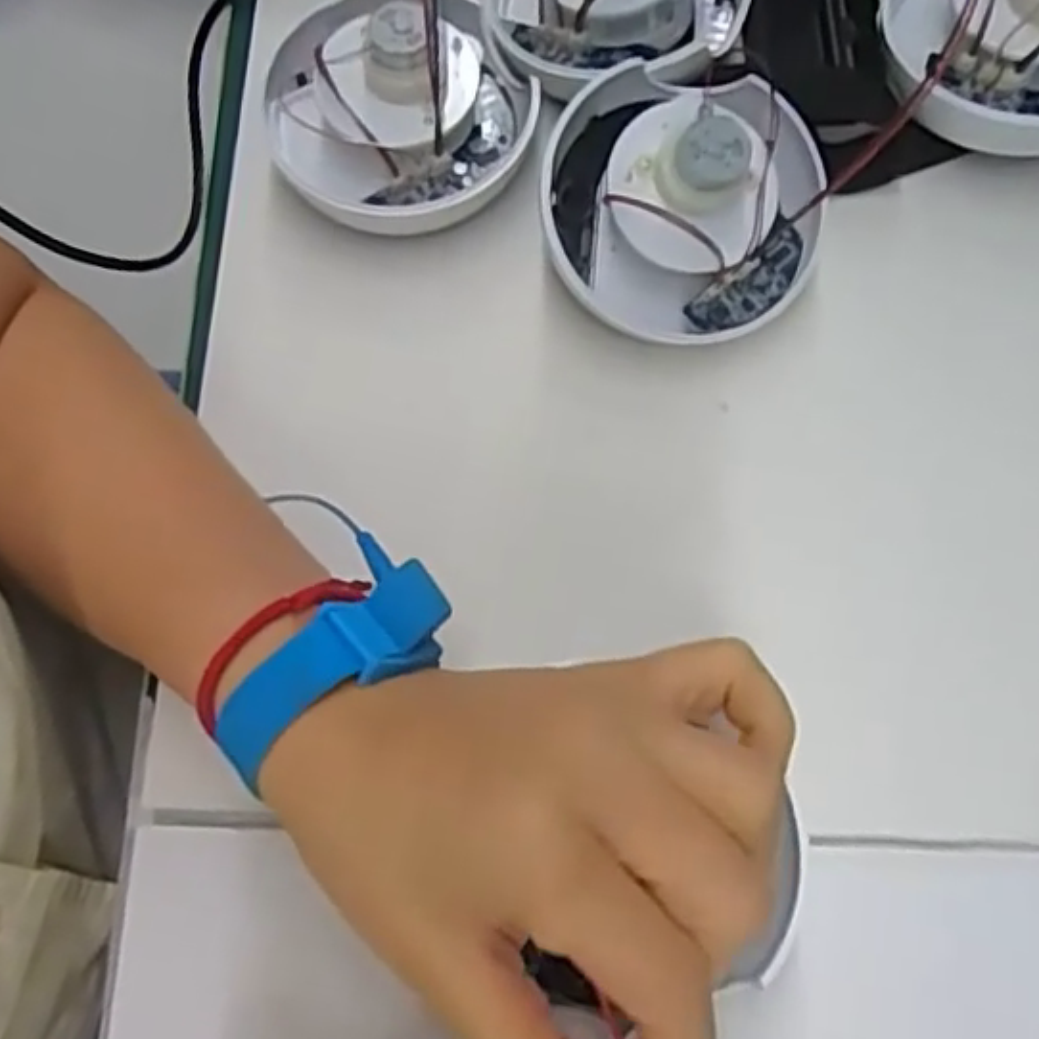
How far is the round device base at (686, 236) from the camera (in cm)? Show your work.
Edges: (541, 208), (823, 208)
True size ≈ 10.7 cm
Size in the image = 823 − 541 = 282 px
Focal length ≈ 1070 px
Depth = focal length × true size / size in the image = 1070 × 10.7 / 282 = 40.6 cm
